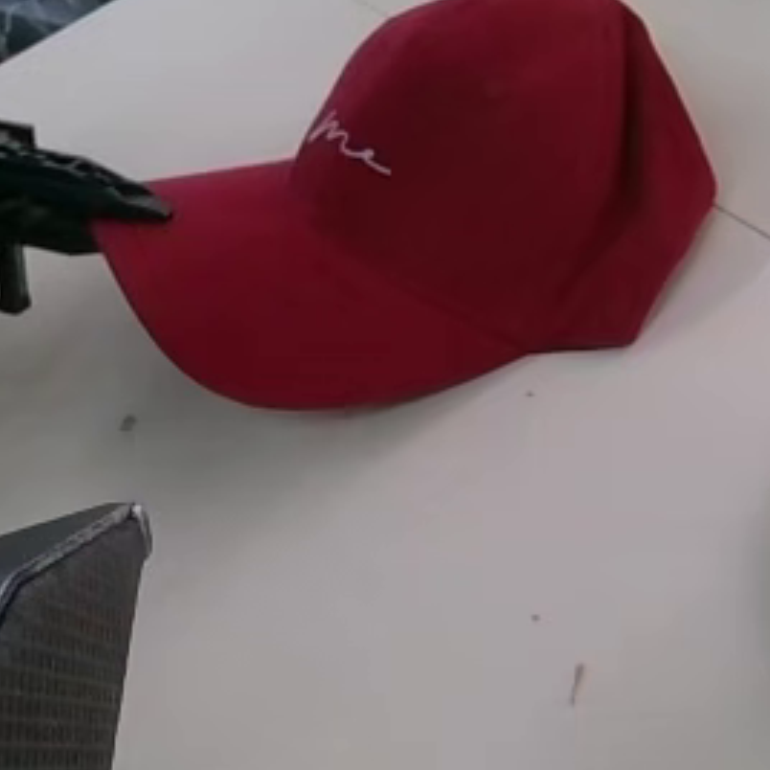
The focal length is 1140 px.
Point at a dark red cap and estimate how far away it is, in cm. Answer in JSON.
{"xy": [495, 193], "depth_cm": 40.1}
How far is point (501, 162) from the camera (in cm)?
39.9
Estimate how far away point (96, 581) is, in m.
0.089
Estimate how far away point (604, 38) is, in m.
0.407
